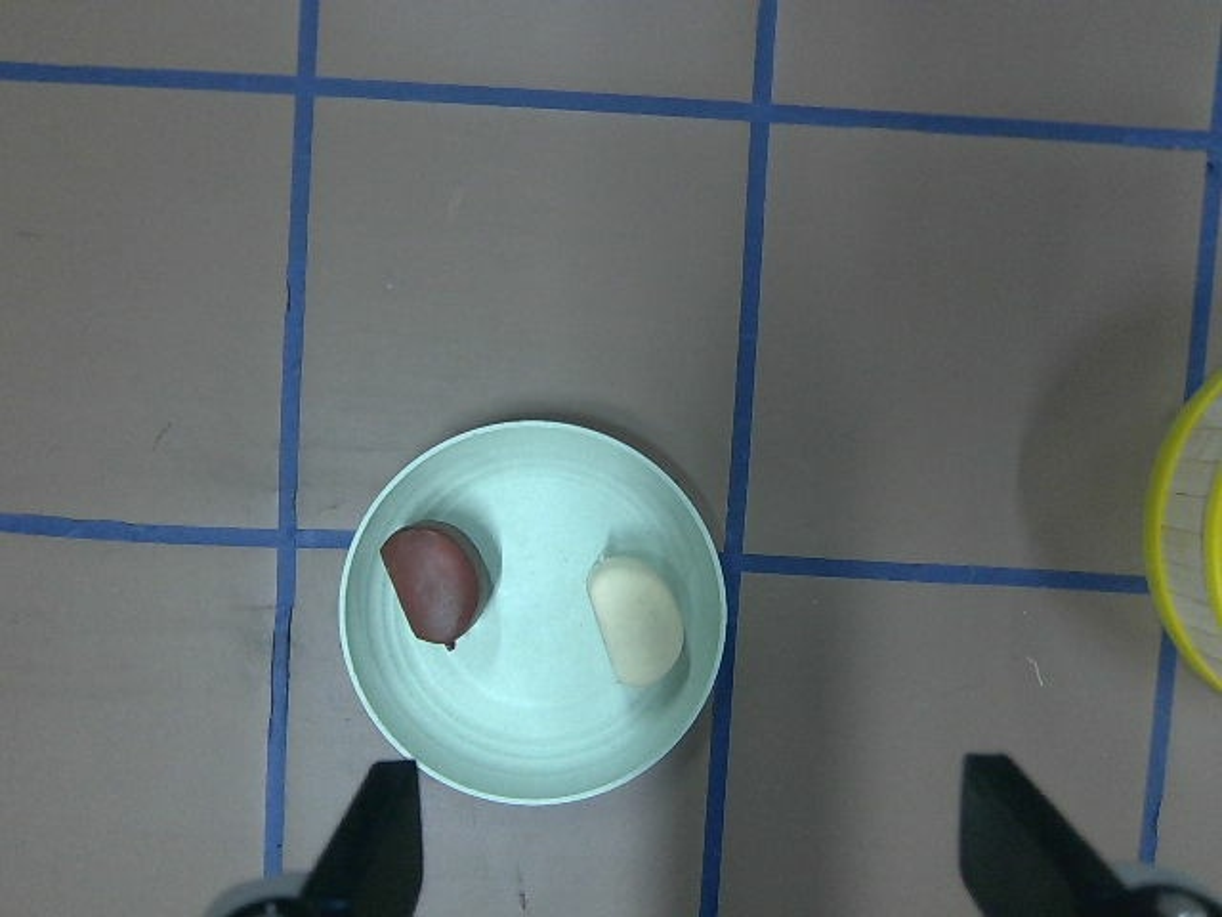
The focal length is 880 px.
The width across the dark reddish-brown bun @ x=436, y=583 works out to forty-five millimetres.
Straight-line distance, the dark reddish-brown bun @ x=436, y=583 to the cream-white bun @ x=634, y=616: one hundred two millimetres.
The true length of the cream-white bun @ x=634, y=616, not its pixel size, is sixty-seven millimetres.
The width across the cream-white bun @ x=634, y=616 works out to forty-two millimetres.
